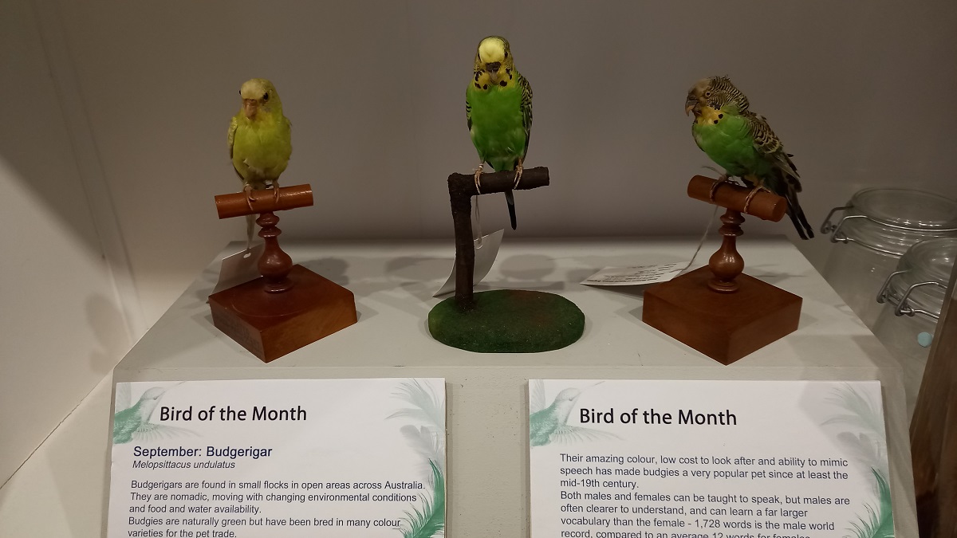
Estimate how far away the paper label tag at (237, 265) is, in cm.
86.1
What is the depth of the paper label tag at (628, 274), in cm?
90.7
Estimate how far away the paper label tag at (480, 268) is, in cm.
87.7
